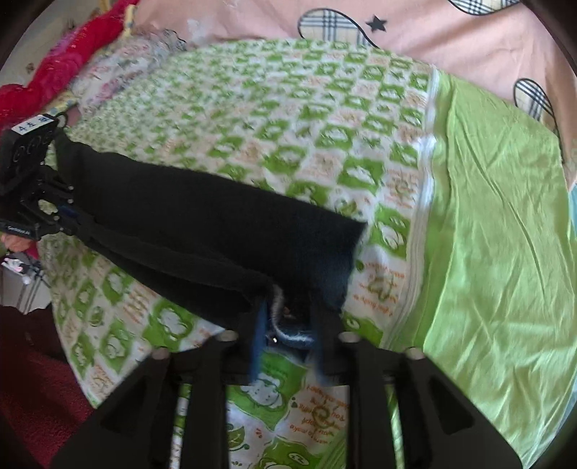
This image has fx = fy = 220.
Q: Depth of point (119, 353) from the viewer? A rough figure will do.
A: About 13 centimeters from the camera.
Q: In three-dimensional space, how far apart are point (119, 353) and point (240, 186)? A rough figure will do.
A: Close to 18 centimeters.
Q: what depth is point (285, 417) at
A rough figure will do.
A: About 10 centimeters from the camera.
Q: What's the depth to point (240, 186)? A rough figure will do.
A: The camera is 17 centimeters from point (240, 186).
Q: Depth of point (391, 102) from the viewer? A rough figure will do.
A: It's 25 centimeters away.
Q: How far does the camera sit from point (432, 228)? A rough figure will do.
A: Roughly 16 centimeters.
